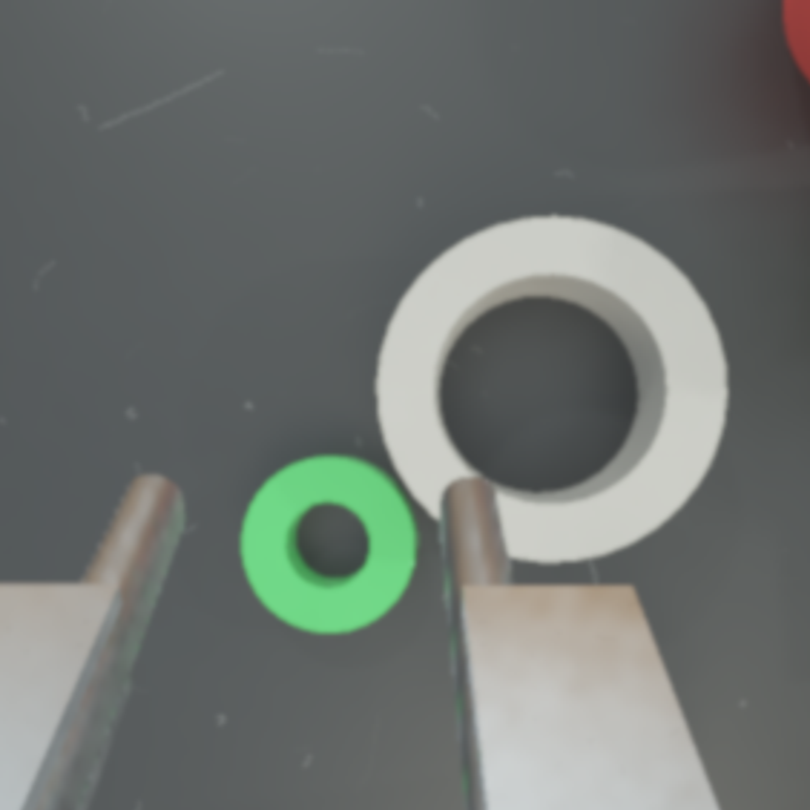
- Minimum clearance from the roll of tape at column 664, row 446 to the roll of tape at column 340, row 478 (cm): 0.8
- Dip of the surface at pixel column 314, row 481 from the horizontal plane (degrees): 0
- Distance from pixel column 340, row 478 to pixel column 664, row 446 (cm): 11.5
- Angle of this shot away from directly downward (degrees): 4
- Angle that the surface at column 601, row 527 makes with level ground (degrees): 0
